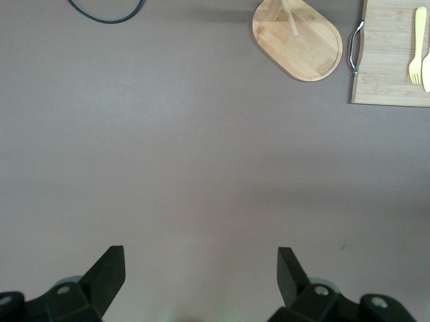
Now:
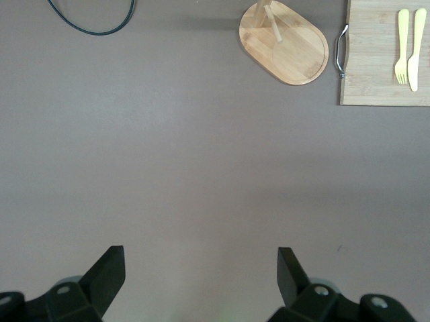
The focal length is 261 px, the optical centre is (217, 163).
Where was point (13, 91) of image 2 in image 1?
[20, 78]
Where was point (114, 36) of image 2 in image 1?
[124, 25]
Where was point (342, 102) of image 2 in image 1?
[353, 101]
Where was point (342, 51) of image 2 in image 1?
[356, 48]
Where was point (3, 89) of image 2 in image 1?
[9, 76]
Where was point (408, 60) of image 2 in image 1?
[423, 59]
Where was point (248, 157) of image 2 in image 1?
[257, 153]
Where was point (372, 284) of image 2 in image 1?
[375, 283]
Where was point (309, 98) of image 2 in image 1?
[320, 95]
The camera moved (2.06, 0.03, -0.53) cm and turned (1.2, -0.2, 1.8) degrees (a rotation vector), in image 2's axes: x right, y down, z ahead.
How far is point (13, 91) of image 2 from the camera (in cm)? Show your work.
Same point in image 1: (20, 78)
Lens distortion: small
Without the rotation = (20, 78) rotated by (-1.2, 0.2, -1.8) degrees = (20, 90)
Shift in x = 20 - 13 = 7 px, too small to triangulate
Depth: about 61.1 cm
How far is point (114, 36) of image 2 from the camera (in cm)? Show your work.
Same point in image 1: (124, 25)
Lens distortion: small
Without the rotation = (124, 25) rotated by (-1.2, 0.2, -1.8) degrees = (122, 35)
Shift in x = 122 - 114 = 8 px, too small to triangulate
Depth: about 59.4 cm
